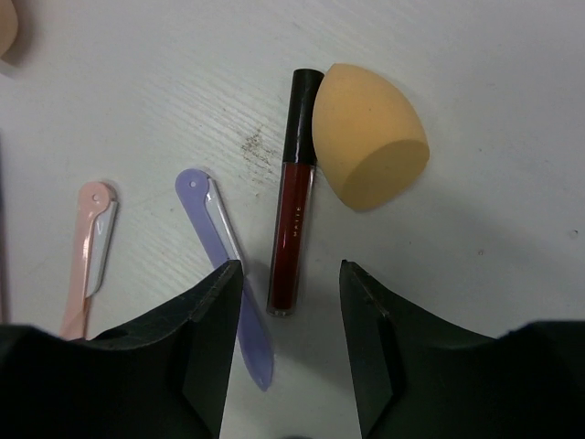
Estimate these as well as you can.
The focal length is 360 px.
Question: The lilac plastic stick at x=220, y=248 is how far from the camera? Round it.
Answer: From the lens, the lilac plastic stick at x=220, y=248 is about 16 centimeters away.

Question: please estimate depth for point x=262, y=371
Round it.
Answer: The camera is separated from point x=262, y=371 by 17 centimeters.

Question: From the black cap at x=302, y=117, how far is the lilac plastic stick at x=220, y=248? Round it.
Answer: From the black cap at x=302, y=117 to the lilac plastic stick at x=220, y=248 it is 7 centimeters.

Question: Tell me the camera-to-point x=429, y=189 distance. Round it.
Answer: Point x=429, y=189 is at a depth of 15 centimeters.

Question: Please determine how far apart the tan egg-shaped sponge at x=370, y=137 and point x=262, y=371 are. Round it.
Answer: The vector from the tan egg-shaped sponge at x=370, y=137 to point x=262, y=371 has a length of 12 centimeters.

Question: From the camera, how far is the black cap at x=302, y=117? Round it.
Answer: The distance from the camera to the black cap at x=302, y=117 is 15 centimeters.

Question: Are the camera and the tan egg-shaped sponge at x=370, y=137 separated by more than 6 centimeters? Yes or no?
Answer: Yes.

